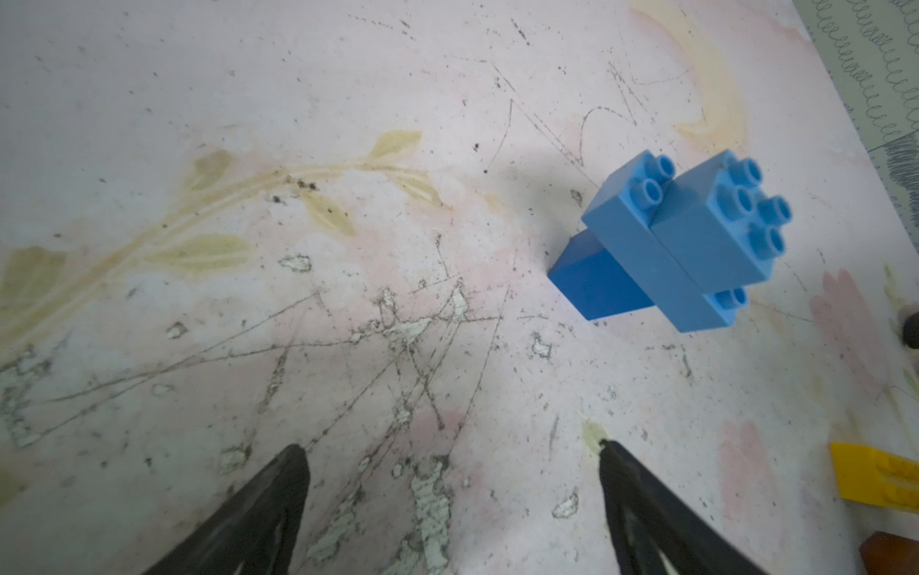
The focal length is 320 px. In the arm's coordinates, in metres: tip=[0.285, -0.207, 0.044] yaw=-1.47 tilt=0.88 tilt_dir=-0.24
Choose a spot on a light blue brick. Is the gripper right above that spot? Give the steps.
Light blue brick: at (716, 224)
Going straight down, the gripper lands at: (424, 449)
Gap right in the picture ≈ 0.070 m
Gap up in the picture ≈ 0.063 m
Picture right, in the arm's axes = (cos(yaw), sin(yaw)) = (cos(-1.47), sin(-1.47)) = (0.101, -0.995)
Picture up, in the arm's axes = (-sin(yaw), cos(yaw)) = (0.995, 0.101)
Move = gap right × picture right + gap up × picture up = 0.070 × (0.101, -0.995) + 0.063 × (0.995, 0.101) = (0.070, -0.063) m
Target = tip + move = (0.285, -0.207) + (0.070, -0.063) = (0.355, -0.270) m
Distance to move = √(0.070² + (-0.063)²) = 0.094 m
Lined up (within 0.02 m)? 0.094 ≥ 0.02, so no
